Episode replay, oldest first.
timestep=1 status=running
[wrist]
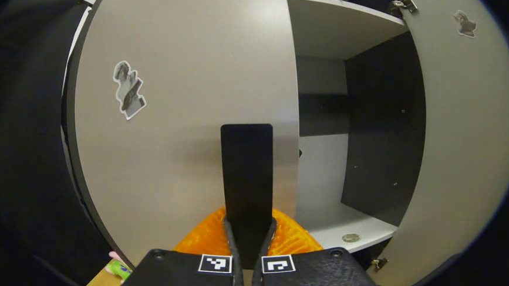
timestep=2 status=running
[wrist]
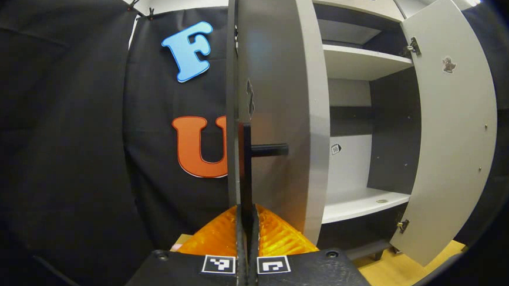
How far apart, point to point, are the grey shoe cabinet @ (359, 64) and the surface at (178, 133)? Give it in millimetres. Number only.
751
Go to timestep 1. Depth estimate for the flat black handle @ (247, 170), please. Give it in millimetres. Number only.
119
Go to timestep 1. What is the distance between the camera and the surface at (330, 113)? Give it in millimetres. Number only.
465
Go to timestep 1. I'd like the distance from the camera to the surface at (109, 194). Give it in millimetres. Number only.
174
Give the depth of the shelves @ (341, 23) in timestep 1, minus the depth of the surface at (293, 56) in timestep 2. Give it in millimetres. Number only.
102
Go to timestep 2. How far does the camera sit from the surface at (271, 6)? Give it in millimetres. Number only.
151
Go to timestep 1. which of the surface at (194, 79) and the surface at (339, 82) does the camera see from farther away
surface at (339, 82)
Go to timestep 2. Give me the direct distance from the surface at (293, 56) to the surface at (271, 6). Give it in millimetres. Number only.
94
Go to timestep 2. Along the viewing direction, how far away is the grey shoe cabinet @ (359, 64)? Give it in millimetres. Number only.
387
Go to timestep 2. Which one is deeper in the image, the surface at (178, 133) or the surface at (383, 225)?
surface at (178, 133)
